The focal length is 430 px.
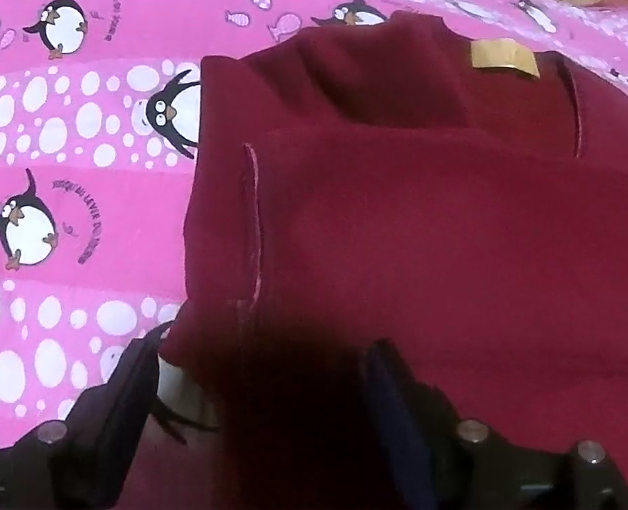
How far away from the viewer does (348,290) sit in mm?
149

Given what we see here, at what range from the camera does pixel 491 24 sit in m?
0.25

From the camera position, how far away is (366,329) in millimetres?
147

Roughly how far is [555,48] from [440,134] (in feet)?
0.67

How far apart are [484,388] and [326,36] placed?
17.2cm

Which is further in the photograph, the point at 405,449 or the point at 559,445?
the point at 559,445

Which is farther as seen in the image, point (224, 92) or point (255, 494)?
point (224, 92)

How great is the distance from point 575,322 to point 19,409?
250 mm

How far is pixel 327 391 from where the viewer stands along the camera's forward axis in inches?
5.69

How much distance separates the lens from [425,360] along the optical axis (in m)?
0.15

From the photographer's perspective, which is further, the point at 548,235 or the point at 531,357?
the point at 548,235

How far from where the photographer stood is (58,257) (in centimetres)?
18.2

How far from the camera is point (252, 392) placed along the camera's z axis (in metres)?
0.15

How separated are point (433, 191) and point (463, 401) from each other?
3.38 inches

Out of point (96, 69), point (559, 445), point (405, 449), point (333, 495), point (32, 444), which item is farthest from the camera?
point (96, 69)

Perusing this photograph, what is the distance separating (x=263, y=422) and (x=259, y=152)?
0.325ft

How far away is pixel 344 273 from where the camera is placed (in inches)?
5.92

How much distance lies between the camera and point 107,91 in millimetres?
212

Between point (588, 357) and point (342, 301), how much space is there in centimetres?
12.8

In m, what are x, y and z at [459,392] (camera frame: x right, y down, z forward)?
(0.059, 0.054, 0.156)

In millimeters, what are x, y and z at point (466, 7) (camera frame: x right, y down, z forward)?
(119, -180, 263)

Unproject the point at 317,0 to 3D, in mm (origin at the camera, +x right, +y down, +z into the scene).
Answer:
(6, -152, 222)

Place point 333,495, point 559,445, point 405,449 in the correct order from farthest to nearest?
point 559,445
point 333,495
point 405,449
